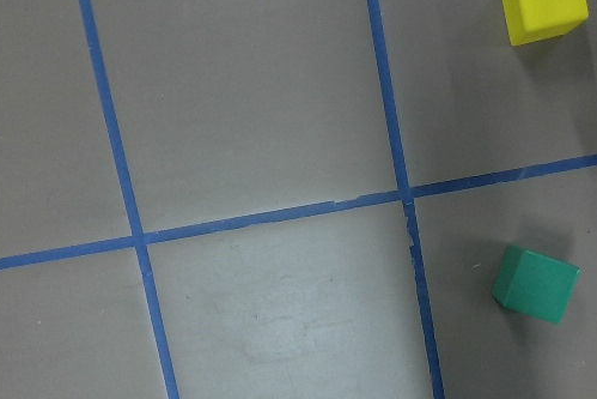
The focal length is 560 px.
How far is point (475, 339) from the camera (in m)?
0.515
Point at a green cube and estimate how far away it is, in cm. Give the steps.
Position in the image: (535, 284)
Edge pixels: (499, 272), (569, 296)
Span in the image = sqrt((569 - 499)^2 + (296 - 272)^2) = 74 px
Real span ≈ 6.0 cm
Distance = focal length * real span / span in the image = 560 * 6.0 / 74 = 45.4 cm
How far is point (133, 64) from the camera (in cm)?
46.5
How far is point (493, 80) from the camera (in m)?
0.472
